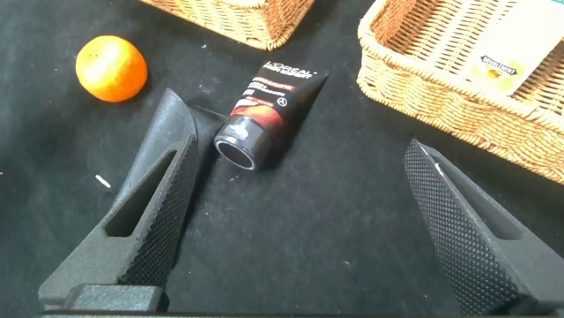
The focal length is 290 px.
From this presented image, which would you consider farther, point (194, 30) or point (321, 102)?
point (194, 30)

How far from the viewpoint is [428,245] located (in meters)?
0.227

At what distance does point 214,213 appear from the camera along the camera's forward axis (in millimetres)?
280

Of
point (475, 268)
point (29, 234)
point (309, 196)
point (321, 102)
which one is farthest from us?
point (29, 234)

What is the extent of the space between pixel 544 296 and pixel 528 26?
236 mm

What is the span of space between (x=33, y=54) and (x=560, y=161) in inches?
25.02

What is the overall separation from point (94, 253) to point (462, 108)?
0.796 ft

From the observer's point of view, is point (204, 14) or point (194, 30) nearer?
point (204, 14)

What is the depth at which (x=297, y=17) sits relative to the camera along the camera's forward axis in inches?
12.64

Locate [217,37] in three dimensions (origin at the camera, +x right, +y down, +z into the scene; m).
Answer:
(-0.078, -0.154, 0.355)

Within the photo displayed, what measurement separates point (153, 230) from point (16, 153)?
1.377ft

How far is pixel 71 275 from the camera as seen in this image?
6.8 cm

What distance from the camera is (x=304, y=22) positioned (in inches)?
12.95

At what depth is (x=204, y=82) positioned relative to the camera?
13.25 inches

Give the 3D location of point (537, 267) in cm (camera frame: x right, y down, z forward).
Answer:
(6.2, 2.5, 6.9)

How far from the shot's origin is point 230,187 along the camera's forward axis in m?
0.284

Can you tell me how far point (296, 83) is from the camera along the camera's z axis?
28.7 cm

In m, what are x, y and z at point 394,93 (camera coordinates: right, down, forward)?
(0.101, -0.061, 0.252)

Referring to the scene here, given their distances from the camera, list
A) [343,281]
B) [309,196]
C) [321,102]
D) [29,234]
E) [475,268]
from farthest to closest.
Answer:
[29,234], [321,102], [309,196], [343,281], [475,268]

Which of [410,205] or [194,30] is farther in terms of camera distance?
[194,30]

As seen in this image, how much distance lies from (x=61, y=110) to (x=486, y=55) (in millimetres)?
478

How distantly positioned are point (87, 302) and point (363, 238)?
214mm

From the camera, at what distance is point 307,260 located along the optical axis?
9.67 inches
